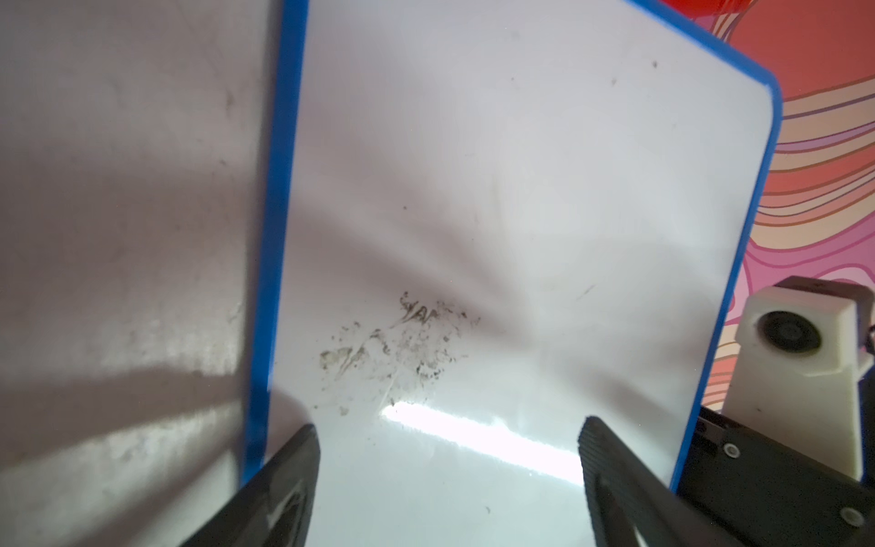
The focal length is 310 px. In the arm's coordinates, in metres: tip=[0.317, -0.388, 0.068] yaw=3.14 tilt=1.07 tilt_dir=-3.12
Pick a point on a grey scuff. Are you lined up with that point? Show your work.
Grey scuff: pixel (402, 341)
Spot straight below the gripper: (360, 402)
Offset right in the image ≈ 0.016 m
Offset up in the image ≈ 0.017 m
Image right, in the arm's axes = (cos(yaw), sin(yaw)) = (cos(3.14), sin(3.14)) = (-1.000, 0.002)
Image up, in the arm's axes = (-sin(yaw), cos(yaw)) = (-0.002, -1.000)
Move = offset right × image right + offset up × image up = 0.016 × (-1.000, 0.002) + 0.017 × (-0.002, -1.000) = (-0.016, -0.017) m
Goal = tip + move = (0.317, -0.388) + (-0.016, -0.017) = (0.301, -0.405) m
Length of the move = √((-0.016)² + (-0.017)²) = 0.023 m
Lined up (within 0.02 m)? 0.023 ≥ 0.02, so no
